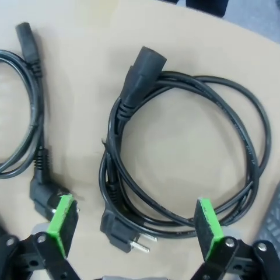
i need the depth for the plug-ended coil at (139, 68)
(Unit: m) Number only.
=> 0.149
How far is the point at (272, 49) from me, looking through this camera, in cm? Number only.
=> 17.2
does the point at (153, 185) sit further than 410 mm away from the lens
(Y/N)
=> N
